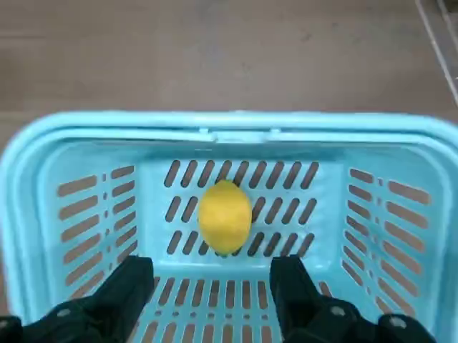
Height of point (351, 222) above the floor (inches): 1.4
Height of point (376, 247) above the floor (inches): 3.4
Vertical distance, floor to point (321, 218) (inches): 0.0
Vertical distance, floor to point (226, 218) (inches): 2.3
